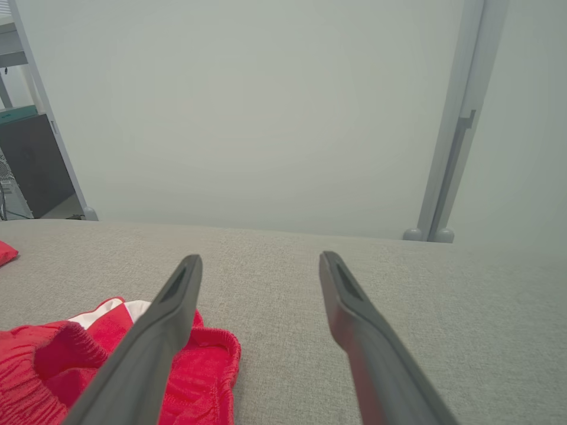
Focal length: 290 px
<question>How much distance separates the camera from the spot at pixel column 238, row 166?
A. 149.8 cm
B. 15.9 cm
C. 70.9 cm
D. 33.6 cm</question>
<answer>C</answer>
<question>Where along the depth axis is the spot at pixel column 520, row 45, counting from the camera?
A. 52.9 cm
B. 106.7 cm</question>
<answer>A</answer>
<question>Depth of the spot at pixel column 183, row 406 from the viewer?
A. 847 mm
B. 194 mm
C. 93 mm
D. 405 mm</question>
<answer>B</answer>
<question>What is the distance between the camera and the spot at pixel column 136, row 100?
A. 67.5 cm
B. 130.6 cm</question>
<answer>A</answer>
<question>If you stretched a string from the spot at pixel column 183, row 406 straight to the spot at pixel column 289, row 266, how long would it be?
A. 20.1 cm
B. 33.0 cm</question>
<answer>A</answer>
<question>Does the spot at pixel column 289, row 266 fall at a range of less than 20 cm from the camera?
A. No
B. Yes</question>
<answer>A</answer>
